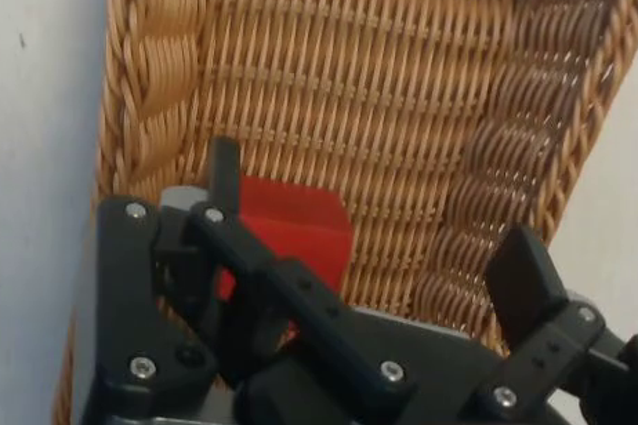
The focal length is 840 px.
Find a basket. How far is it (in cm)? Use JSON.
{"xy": [439, 98], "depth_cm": 37.2}
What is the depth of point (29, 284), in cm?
40.5
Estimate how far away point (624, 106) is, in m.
0.393
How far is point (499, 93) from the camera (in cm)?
37.0
